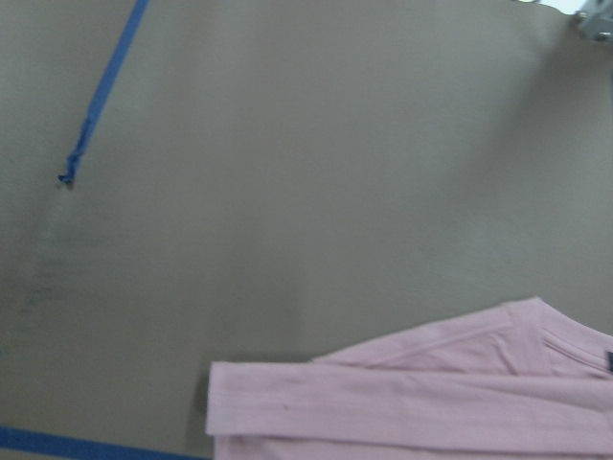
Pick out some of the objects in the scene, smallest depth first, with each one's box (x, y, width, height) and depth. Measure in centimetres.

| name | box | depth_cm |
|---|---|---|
| pink shirt | [207, 298, 406, 162] | 26.9 |
| blue tape | [58, 0, 90, 183] | 31.2 |

